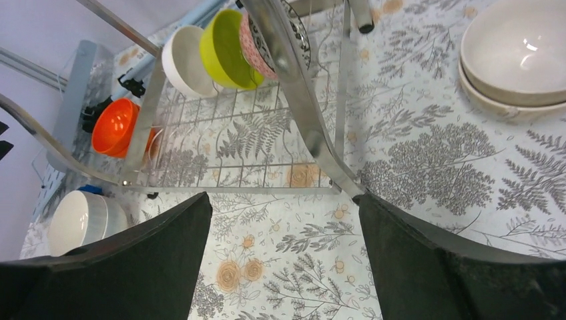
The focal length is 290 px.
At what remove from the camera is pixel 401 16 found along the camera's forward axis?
16.28 inches

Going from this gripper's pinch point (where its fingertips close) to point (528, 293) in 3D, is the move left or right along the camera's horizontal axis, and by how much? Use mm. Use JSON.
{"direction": "right", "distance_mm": 42}

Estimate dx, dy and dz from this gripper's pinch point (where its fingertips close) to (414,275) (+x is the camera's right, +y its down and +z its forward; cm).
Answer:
(3.9, 1.5, -6.5)

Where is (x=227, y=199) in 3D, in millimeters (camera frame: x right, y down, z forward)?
(-90, 55, 447)

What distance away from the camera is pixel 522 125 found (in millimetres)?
300

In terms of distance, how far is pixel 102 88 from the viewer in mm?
764

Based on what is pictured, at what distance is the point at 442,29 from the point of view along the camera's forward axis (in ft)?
1.237

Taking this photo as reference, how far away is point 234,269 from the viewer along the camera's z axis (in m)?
0.399

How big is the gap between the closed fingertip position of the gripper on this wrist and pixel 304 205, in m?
0.240

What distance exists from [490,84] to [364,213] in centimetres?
20.1

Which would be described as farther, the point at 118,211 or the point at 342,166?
the point at 118,211

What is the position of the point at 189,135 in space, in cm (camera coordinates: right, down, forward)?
(-18.0, -5.2, 53.8)

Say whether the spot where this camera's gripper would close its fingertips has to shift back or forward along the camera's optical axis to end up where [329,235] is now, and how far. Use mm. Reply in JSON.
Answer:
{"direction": "forward", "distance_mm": 206}

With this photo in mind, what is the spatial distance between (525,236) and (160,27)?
823mm

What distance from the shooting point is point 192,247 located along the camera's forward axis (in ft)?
0.398

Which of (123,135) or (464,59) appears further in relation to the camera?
(123,135)

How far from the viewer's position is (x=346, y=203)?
35.9 centimetres

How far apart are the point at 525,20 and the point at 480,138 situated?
0.383 ft

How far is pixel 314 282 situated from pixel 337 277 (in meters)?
0.030

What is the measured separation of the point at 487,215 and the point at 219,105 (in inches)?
17.08

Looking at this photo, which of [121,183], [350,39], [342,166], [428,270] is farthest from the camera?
[121,183]

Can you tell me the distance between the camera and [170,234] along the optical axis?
9.9 centimetres

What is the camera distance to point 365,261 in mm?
327

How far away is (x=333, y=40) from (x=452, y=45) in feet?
0.563

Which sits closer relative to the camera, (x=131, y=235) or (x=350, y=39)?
(x=131, y=235)

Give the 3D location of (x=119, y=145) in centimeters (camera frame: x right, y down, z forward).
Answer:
(-29.4, -3.3, 50.6)

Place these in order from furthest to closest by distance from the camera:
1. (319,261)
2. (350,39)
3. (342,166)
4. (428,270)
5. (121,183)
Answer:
(121,183), (350,39), (319,261), (342,166), (428,270)
